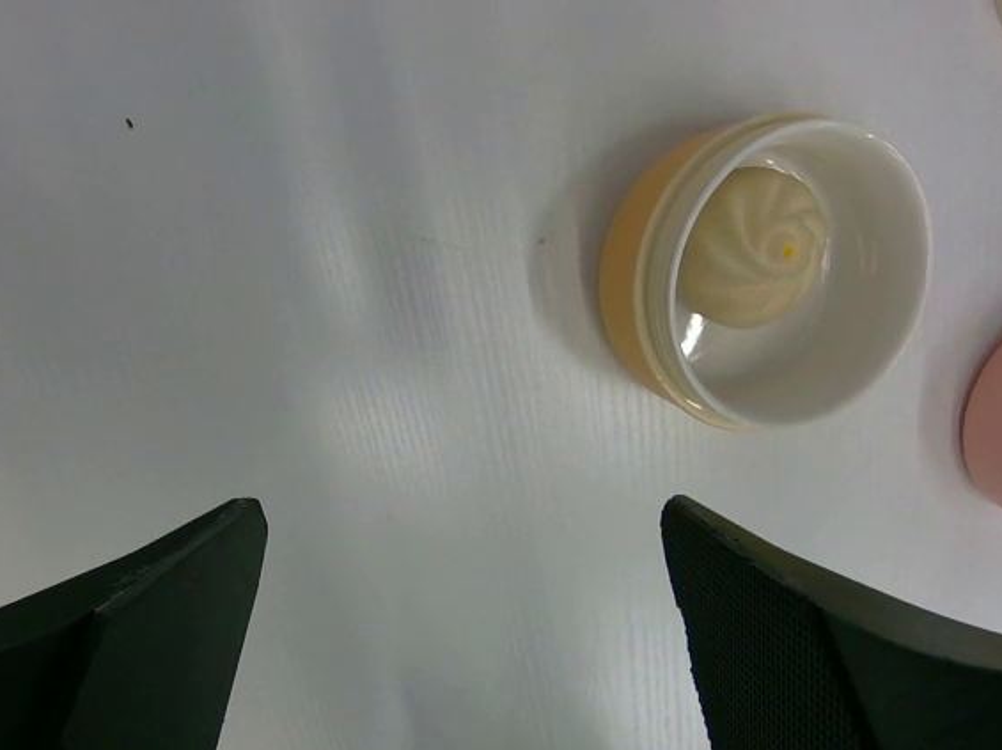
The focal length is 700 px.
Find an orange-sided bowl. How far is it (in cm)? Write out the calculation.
Location: (873, 266)
Opposite edges: (600, 272), (926, 272)
Span in pixels = 926 − 600 = 326 px
Actual span ≈ 11.9 cm
Depth = focal length × actual span ÷ span in pixels = 700 × 11.9 ÷ 326 = 25.6 cm
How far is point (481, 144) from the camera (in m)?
0.257
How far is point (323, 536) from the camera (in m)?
0.286
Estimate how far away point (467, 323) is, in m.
0.275
